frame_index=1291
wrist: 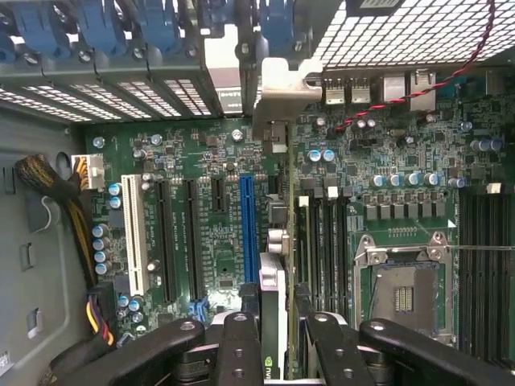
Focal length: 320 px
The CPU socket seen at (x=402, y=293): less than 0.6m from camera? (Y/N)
Y.
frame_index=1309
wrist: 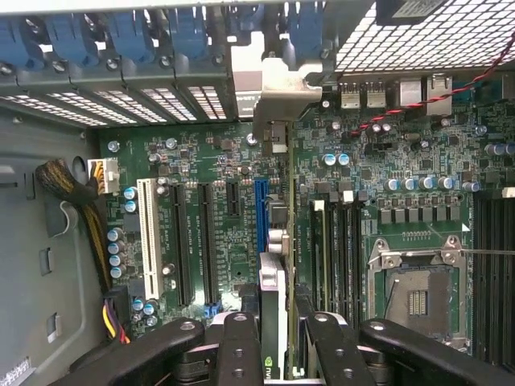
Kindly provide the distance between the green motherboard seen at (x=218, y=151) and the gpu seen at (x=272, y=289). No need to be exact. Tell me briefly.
It comes to 0.13m.
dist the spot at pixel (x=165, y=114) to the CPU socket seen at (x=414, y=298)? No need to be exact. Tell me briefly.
I get 0.22m.
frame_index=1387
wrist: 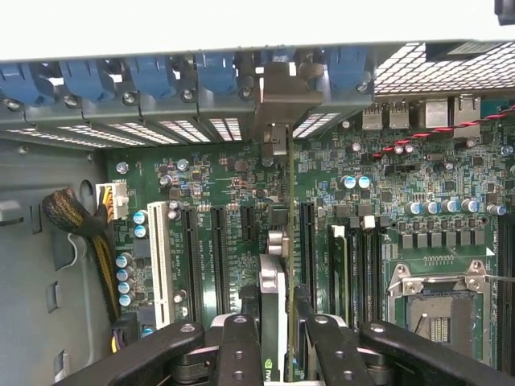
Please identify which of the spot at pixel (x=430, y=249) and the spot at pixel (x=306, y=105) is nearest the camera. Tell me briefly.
Looks like the spot at pixel (x=306, y=105).
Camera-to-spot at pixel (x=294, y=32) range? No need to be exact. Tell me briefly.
It's roughly 0.07m from the lens.
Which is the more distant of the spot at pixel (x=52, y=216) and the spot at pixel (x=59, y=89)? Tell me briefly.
It would be the spot at pixel (x=52, y=216).
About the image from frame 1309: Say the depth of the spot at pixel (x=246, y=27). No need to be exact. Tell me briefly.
About 0.11m.
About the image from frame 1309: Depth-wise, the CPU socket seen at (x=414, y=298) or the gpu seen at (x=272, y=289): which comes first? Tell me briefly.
The gpu, by the look of it.
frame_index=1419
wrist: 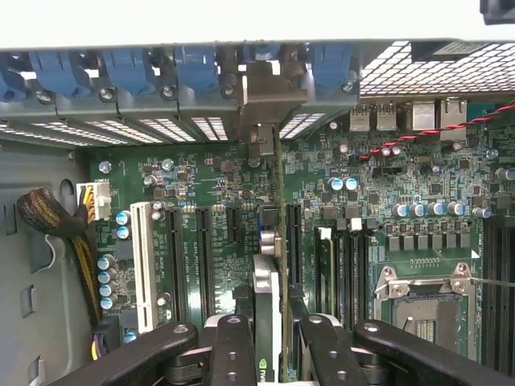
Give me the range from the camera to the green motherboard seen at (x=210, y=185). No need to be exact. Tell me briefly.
I'd say 0.22m.
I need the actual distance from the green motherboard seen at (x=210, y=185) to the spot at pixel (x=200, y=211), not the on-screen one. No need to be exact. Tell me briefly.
roughly 0.02m
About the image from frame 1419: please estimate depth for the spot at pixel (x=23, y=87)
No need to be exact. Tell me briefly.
Its depth is about 0.10m.
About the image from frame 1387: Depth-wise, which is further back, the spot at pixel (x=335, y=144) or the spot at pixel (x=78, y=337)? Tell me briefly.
Probably the spot at pixel (x=335, y=144).
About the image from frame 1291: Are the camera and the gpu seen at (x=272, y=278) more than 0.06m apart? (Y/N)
Y.
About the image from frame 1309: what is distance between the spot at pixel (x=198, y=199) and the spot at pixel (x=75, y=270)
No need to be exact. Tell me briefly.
Somewhere around 0.09m.
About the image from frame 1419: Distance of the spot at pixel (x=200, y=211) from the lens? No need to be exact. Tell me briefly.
It's about 0.21m away.
